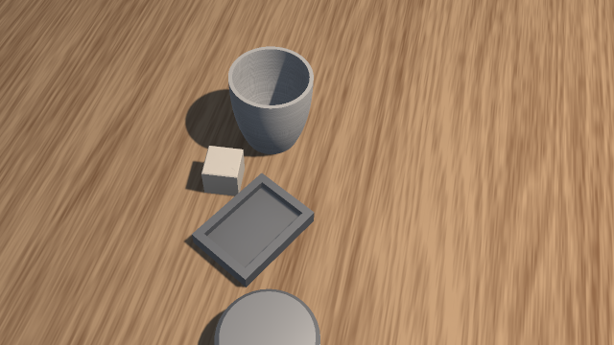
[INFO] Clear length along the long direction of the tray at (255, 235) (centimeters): 8 cm
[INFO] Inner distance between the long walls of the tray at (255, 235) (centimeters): 5 cm
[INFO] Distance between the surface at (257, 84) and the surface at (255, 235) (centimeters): 16 cm
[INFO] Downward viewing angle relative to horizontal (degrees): 55°
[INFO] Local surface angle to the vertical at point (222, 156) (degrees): 90°
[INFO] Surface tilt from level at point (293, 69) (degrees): 88°
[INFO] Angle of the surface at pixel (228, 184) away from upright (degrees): 0°
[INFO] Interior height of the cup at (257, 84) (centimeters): 8 cm
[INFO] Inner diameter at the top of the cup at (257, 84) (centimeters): 7 cm
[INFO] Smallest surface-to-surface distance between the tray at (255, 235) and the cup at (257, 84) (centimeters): 3 cm
